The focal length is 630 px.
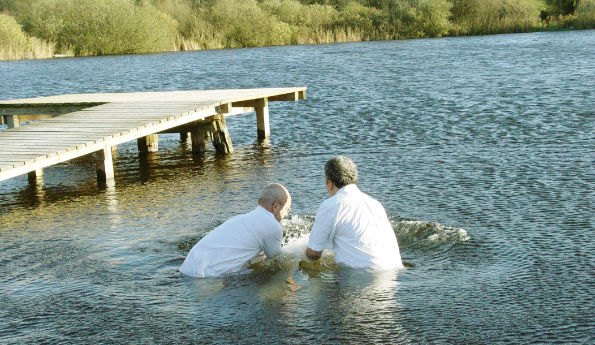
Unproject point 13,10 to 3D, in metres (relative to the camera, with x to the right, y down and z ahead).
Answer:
(-30.05, -17.13, 66.62)

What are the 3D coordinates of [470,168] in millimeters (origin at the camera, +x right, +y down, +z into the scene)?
(2944, -63, 10734)

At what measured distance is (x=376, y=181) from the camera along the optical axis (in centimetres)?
1016

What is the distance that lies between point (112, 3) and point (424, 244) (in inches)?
1971

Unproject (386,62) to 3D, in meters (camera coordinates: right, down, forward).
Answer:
(4.52, -5.61, 32.16)

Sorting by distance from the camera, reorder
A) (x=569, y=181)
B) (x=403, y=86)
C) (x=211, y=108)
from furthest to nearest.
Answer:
(x=403, y=86)
(x=211, y=108)
(x=569, y=181)

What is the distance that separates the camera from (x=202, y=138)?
1365 centimetres

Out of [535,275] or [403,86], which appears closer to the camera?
[535,275]

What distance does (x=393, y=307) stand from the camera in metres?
5.25

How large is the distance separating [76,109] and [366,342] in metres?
11.1

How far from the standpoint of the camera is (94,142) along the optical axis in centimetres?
1017

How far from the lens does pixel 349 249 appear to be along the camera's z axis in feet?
17.7

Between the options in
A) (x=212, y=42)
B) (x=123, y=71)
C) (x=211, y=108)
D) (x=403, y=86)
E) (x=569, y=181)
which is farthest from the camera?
(x=212, y=42)

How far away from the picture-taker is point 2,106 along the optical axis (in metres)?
14.1

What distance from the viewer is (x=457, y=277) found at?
19.5 feet

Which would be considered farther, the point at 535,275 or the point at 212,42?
the point at 212,42

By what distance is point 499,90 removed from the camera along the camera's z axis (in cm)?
2017

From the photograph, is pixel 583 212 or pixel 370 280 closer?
pixel 370 280

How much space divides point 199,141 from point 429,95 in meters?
9.00

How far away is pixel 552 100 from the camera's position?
1748 centimetres

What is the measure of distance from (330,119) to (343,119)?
39cm

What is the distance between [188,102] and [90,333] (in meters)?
8.78

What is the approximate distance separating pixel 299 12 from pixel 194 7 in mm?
9870
